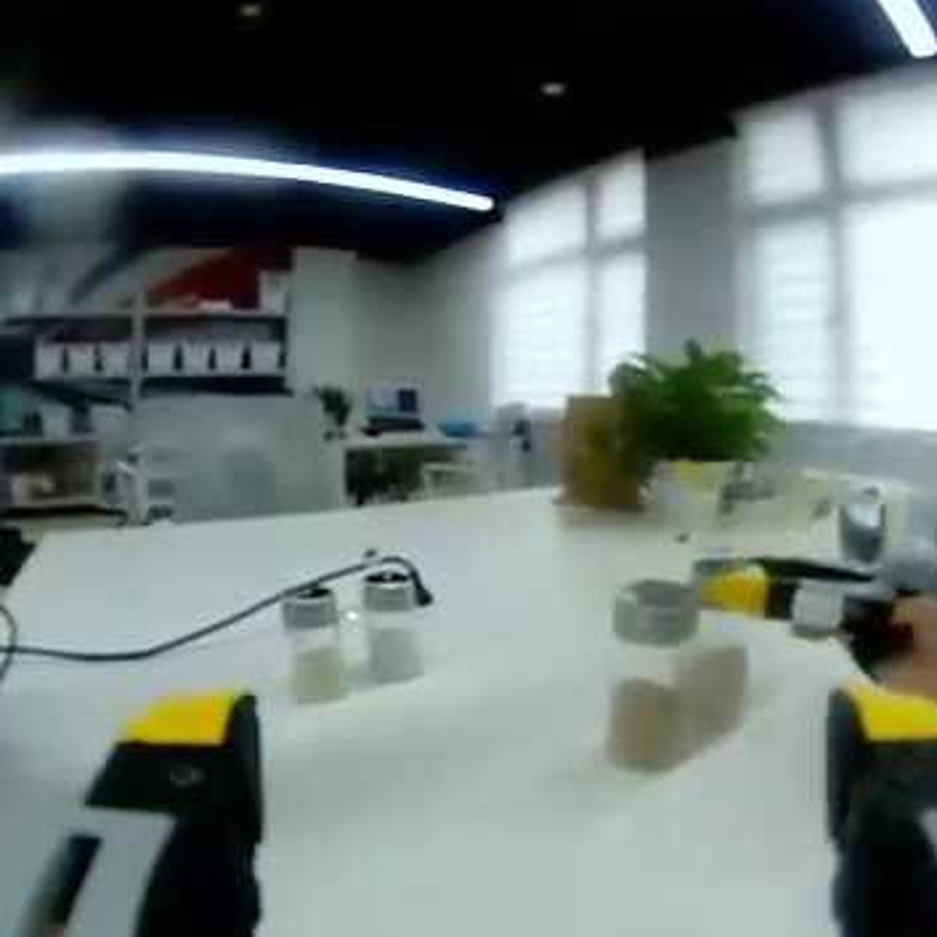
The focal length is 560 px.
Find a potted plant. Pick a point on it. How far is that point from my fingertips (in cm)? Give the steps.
Where the fingertips would meet: pixel (534, 669), depth ≈ 12.4 cm
Potted plant: pixel (699, 420), depth ≈ 105.1 cm
Ahead = object depth - fingertip depth = 105.1 - 12.4 = 92.7 cm
Right of the fingertips ≈ 30.2 cm
Down from the fingertips ≈ -11.8 cm
Straight-line distance = √(ahead² + right² + down²) = √(92.7² + 30.2² + (-11.8)²) = 98.2 cm
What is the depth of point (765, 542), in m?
0.94
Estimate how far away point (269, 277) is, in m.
4.53
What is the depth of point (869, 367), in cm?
223.2
